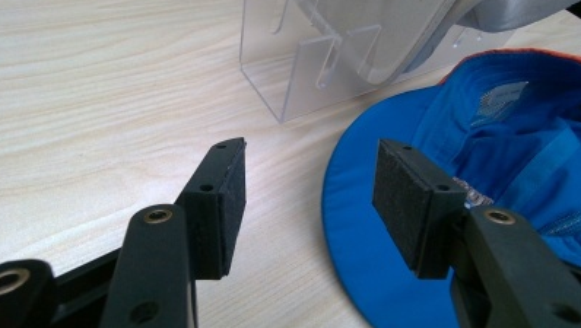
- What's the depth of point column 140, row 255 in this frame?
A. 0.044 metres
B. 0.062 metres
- B
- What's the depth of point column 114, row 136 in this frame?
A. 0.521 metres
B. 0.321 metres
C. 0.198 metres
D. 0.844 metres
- C
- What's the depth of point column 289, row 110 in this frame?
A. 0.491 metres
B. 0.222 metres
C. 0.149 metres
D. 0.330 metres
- B
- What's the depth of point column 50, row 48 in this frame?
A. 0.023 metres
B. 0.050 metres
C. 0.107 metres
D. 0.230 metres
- D
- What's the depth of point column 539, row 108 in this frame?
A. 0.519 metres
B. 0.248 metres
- B
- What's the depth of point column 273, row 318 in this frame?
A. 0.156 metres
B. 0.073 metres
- A
